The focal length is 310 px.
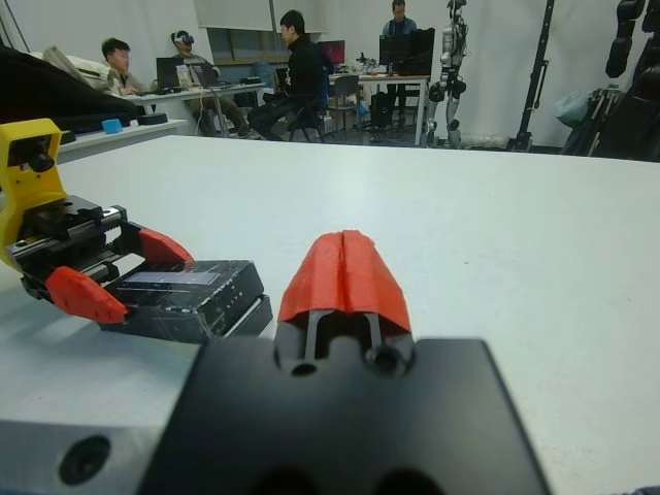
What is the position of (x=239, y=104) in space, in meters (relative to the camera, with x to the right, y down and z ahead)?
(-1.057, -1.716, 3.241)

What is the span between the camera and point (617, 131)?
1461mm

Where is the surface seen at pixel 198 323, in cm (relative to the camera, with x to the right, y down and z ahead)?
(-7.9, 3.1, 17.2)

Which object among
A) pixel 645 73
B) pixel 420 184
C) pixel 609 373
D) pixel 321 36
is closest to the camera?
pixel 609 373

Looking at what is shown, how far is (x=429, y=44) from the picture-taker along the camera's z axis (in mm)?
2671

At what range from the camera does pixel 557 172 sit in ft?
1.550

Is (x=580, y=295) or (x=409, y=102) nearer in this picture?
(x=580, y=295)

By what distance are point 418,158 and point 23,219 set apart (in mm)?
542

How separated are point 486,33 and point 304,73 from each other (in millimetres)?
1628

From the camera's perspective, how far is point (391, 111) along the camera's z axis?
3.330 meters

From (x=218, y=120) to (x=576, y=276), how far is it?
3475 millimetres

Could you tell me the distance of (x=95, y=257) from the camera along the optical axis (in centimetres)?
22.8

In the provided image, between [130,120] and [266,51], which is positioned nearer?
[130,120]

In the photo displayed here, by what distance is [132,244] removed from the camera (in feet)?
0.778

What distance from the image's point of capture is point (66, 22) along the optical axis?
212.3 cm

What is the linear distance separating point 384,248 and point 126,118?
1333 millimetres

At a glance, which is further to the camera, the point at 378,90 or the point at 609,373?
the point at 378,90

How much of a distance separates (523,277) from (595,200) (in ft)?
0.747

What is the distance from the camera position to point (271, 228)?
1.140ft

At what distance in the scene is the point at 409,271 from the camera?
266 millimetres

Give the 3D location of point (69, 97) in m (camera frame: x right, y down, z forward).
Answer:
(-0.918, -0.577, 1.019)

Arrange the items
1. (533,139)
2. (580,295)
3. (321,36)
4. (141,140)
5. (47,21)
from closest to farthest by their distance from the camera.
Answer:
(580,295)
(141,140)
(47,21)
(533,139)
(321,36)

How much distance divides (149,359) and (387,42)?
341.2 cm
